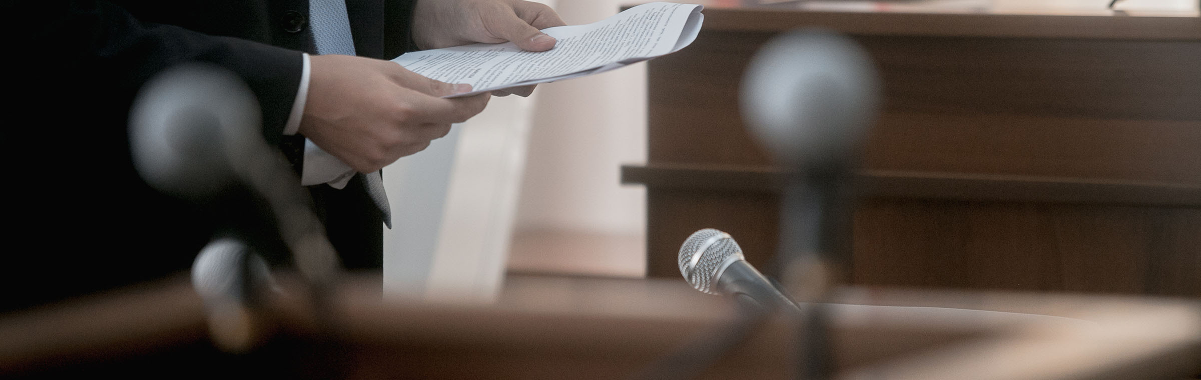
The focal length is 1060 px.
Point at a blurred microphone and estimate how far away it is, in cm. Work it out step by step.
Pixel: (231, 172)
Opposite edges: (171, 68), (320, 320)
Span in pixels = sqrt((320 - 171)^2 + (320 - 68)^2) = 293 px
Real span ≈ 12.7 cm
Depth = focal length * real span / span in pixels = 1060 * 12.7 / 293 = 45.9 cm
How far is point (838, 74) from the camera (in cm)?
40.5
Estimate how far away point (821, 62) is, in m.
0.406
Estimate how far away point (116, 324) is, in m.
0.598
